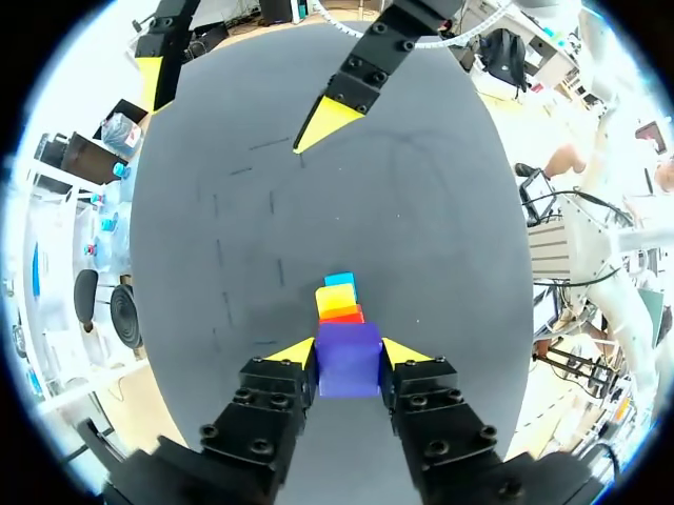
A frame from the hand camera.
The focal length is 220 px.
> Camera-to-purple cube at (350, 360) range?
3.8 inches
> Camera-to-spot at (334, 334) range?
4.3 inches
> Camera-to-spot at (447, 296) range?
10.5 inches
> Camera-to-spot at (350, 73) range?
2.7 inches
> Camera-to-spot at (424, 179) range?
10.8 inches
